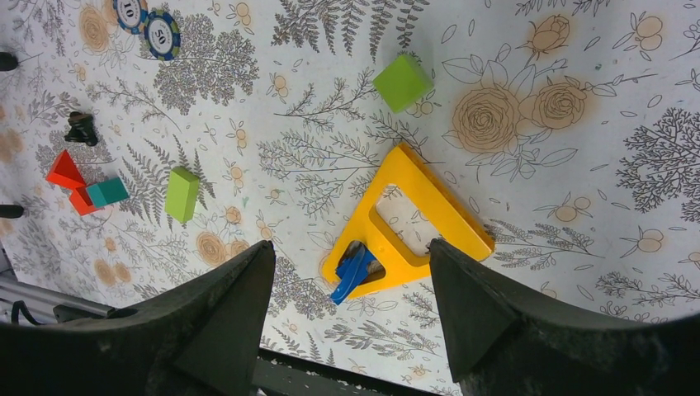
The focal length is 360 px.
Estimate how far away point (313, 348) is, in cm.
35.6
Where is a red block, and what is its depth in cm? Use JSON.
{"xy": [64, 176], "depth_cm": 40.7}
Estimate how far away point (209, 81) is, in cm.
30.1
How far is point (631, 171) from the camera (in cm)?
20.2
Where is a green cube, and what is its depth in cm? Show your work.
Location: (402, 82)
Opposite edges: (382, 97), (421, 68)
Apparent size = sqrt((421 - 382)**2 + (97 - 68)**2) = 49 px
Physical size ~ 2.9 cm
Depth = focal length * physical size / apparent size = 360 * 2.9 / 49 = 21.3 cm
